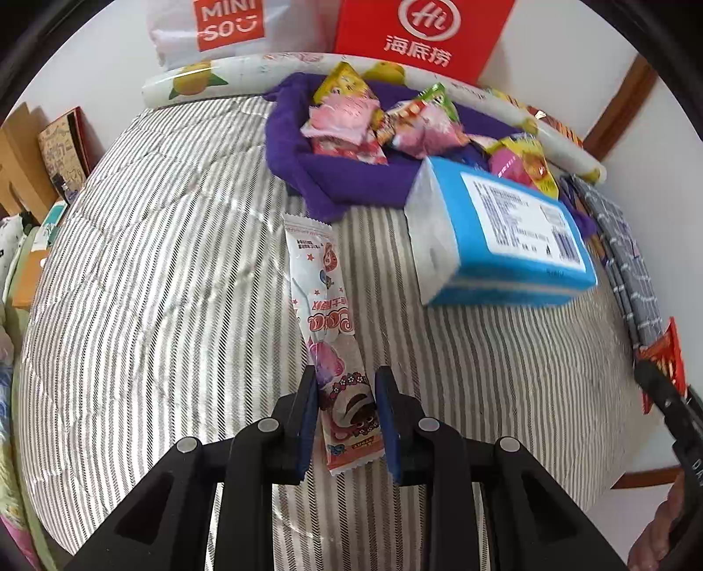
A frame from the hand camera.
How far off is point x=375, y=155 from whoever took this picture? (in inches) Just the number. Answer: 8.3
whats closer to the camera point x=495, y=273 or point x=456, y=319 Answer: point x=495, y=273
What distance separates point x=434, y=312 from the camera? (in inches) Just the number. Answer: 6.9
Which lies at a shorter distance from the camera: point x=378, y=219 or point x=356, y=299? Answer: point x=356, y=299
